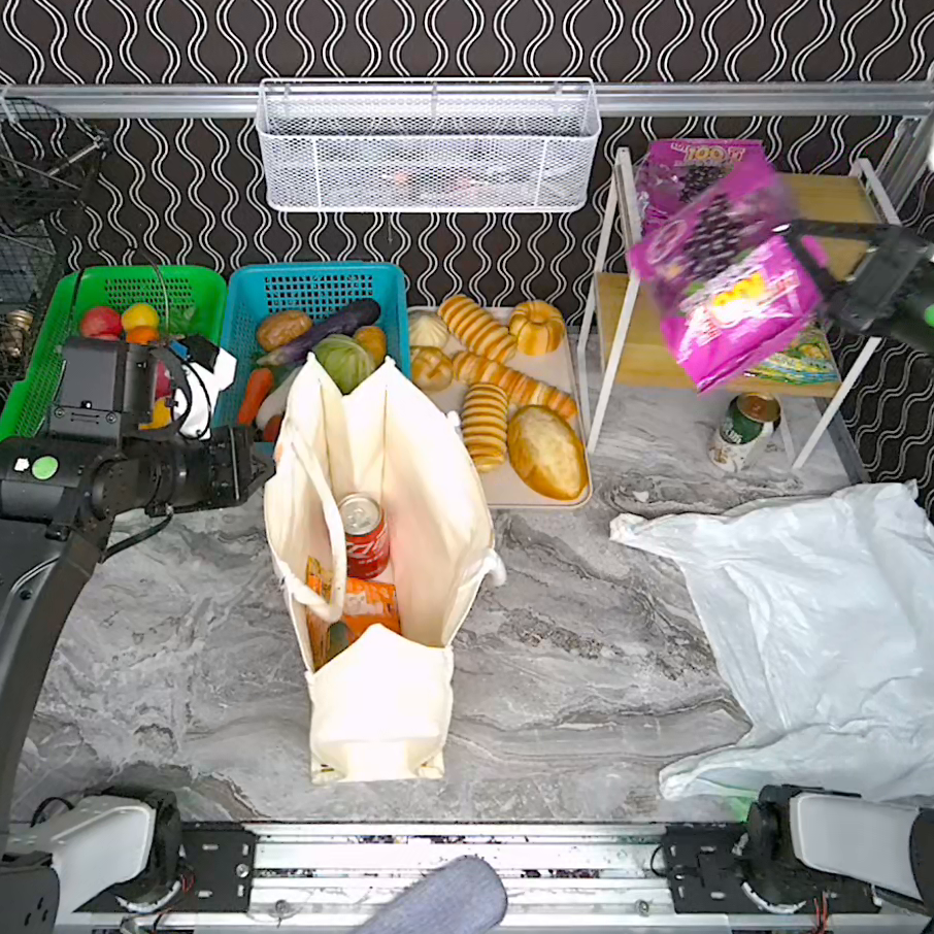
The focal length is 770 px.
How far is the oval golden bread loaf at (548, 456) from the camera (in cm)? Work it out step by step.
Physical span ≈ 14.1 cm
Endpoints: (524, 409), (571, 502)
Span in pixels = √((571 - 524)² + (502 - 409)²) = 104 px
Depth = focal length · physical span / span in pixels = 770 · 14.1 / 104 = 104.4 cm
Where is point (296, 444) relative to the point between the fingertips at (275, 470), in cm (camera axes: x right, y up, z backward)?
1.6, 2.3, -2.3
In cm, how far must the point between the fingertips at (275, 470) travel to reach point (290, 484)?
3.9
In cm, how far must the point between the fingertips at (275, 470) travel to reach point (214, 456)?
10.2
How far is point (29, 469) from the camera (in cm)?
47.4
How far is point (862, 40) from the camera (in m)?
0.915
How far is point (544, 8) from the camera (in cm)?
90.0
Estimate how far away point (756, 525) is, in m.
0.962
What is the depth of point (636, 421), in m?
1.123
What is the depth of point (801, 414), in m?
1.126
